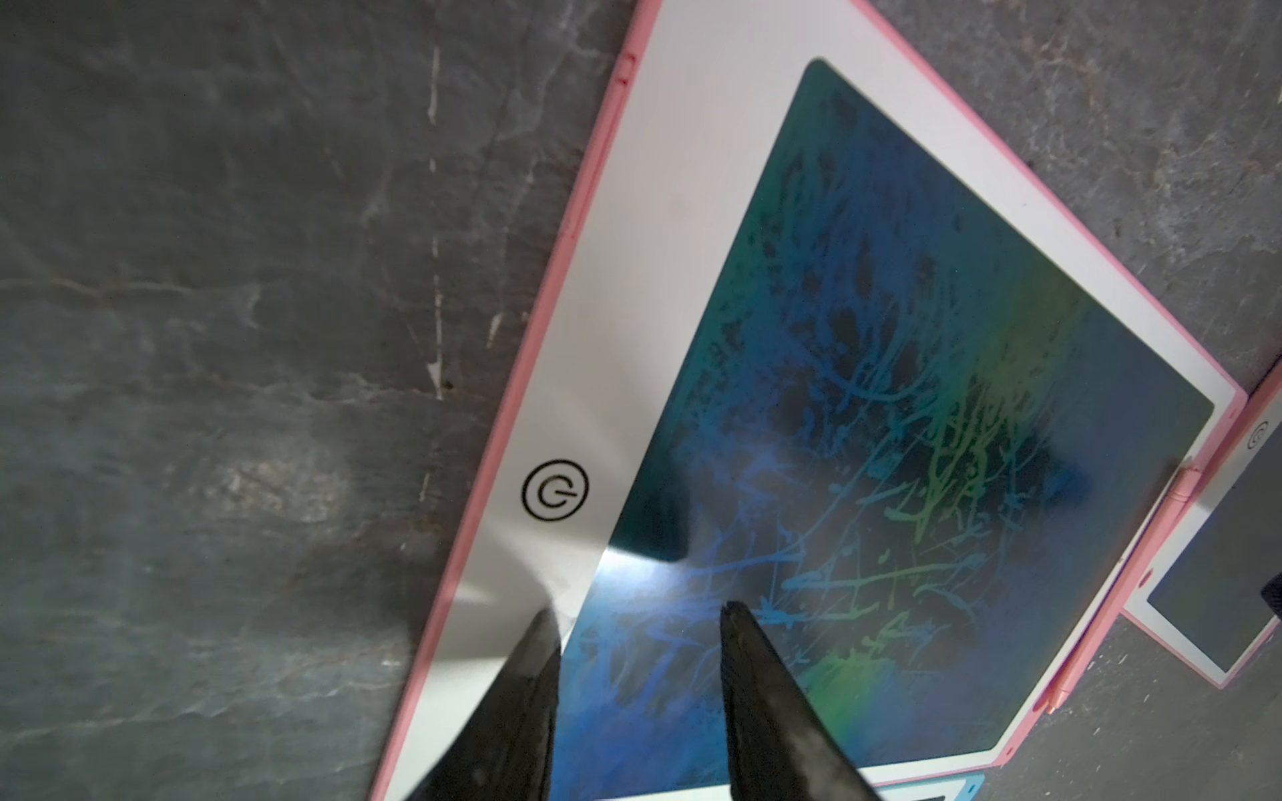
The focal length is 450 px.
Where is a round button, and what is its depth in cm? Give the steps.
Pixel: (554, 490)
Edges: (522, 490), (587, 490)
Size in the image = 587 - 522 = 65 px
True size ≈ 1.3 cm
Distance = focal length * true size / size in the image = 450 * 1.3 / 65 = 9.0 cm
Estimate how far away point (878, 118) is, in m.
0.087
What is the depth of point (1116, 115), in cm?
11.2
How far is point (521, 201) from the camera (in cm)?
7.1
